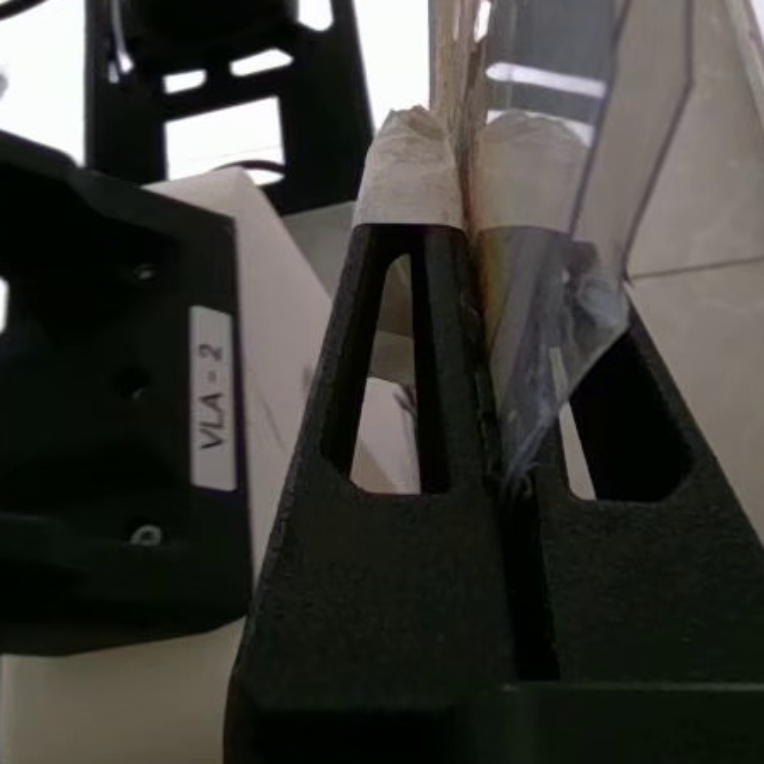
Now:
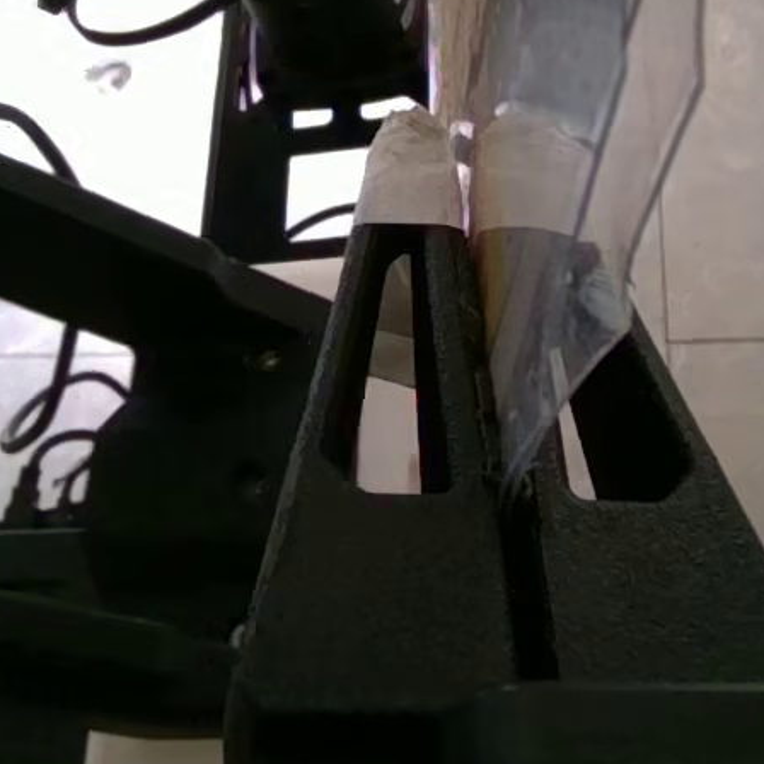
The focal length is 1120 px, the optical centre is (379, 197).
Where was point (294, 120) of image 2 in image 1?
[166, 85]
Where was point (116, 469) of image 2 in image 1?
out of view
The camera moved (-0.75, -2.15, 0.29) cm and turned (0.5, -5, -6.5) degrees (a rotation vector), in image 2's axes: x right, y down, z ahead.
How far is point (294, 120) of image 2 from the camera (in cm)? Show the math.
Match in image 1: (166, 85)
Lens distortion: small
Without the rotation = (166, 85) rotated by (-0.5, 5, 6.5) degrees = (279, 79)
Disparity in y = 79 - 120 = -41 px
Pixels from centre = 79 - 197 = -118 px
Depth = (focal length * move down - pixels from centre * move ahead) / disparity = (1120 * (-2.15) - (-118) * 0.29) / (-41) = (-2408 - (-34.22)) / (-41) = -2373.78 / (-41) = 57.9 cm
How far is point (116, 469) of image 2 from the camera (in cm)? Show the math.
Match in image 1: out of view, so can't triangulate
Depth: about 22.8 cm
